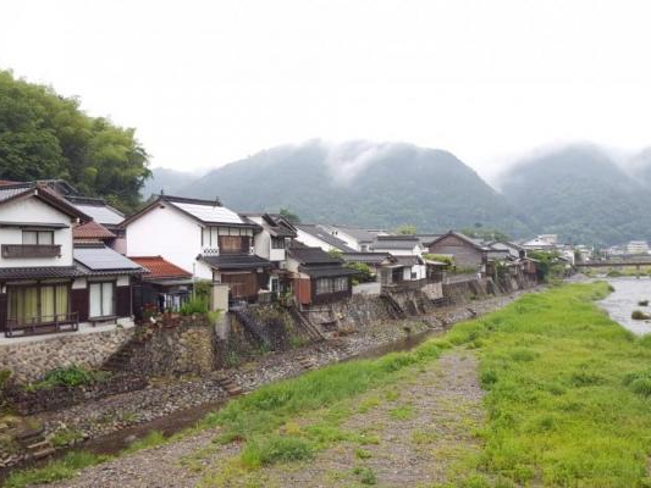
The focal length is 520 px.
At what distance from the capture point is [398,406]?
1837 cm

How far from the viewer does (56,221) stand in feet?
65.8

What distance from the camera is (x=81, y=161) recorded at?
149ft

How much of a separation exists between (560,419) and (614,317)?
34864mm

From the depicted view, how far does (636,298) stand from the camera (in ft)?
207

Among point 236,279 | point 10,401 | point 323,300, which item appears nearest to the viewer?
point 10,401

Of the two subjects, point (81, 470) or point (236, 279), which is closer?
point (81, 470)

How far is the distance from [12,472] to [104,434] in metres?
3.22

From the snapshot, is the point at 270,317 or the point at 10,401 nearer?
the point at 10,401

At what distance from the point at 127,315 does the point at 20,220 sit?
5.86 metres

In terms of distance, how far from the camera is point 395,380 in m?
22.5

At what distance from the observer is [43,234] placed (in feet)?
64.6

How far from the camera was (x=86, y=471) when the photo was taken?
14.0m

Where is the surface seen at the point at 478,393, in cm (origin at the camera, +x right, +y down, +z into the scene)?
(586, 574, 1975)

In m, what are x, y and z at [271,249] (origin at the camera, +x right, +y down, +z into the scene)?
(-3.46, 0.36, 33.46)

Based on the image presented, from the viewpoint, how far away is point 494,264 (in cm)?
6996

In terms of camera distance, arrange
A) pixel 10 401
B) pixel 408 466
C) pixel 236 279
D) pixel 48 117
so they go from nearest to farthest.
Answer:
pixel 408 466 → pixel 10 401 → pixel 236 279 → pixel 48 117

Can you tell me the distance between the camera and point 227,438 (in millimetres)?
15656

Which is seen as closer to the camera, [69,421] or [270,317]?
[69,421]

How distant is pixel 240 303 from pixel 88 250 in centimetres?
854

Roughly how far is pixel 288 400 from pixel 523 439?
28.1 ft

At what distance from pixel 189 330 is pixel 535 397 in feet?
48.4

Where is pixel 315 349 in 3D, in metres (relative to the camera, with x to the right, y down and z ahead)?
(-0.56, 6.13, 30.00)
